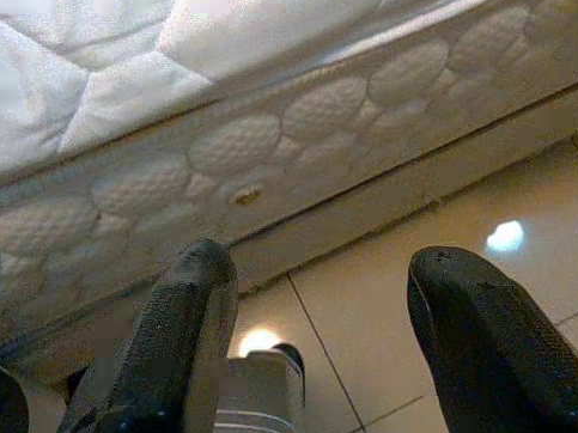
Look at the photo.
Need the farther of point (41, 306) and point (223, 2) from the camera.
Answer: Point (41, 306)
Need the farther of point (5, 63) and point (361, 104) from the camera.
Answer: Point (361, 104)
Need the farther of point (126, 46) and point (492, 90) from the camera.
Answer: Point (492, 90)
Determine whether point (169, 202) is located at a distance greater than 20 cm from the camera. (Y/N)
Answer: Y
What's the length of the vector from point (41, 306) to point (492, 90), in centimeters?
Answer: 44.9 cm
